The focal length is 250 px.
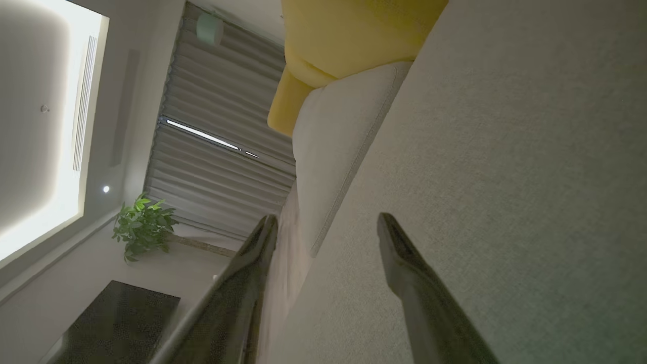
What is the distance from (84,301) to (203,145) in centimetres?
223.2

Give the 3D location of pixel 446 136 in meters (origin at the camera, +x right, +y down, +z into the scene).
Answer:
(0.112, -0.060, 0.226)

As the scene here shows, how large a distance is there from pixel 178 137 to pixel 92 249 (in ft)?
5.660

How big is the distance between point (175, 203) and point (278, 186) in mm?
1588

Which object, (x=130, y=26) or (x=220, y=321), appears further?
(x=130, y=26)

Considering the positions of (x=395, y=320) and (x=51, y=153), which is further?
(x=51, y=153)

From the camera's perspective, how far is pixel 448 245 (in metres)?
0.179

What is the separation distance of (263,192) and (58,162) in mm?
2319

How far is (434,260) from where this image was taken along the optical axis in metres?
0.186

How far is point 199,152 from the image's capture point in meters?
3.551

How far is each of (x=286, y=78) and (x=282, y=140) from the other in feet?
3.811

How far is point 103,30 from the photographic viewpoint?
7.279 feet

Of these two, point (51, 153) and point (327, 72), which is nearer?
point (327, 72)

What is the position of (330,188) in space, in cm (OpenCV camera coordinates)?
(1.6, -3.5, 64.3)

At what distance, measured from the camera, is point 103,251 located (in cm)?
285.2

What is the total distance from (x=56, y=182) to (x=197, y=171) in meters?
1.511

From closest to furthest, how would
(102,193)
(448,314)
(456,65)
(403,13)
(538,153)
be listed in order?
1. (448,314)
2. (538,153)
3. (456,65)
4. (403,13)
5. (102,193)

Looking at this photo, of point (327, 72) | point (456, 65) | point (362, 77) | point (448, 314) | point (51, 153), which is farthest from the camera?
point (51, 153)

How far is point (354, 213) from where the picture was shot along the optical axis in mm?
357

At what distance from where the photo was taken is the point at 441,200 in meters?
0.202

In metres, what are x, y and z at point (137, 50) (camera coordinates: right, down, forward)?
(-2.164, -1.761, 2.789)

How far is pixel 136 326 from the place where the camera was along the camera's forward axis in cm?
220.4

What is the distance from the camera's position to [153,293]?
2.567 metres
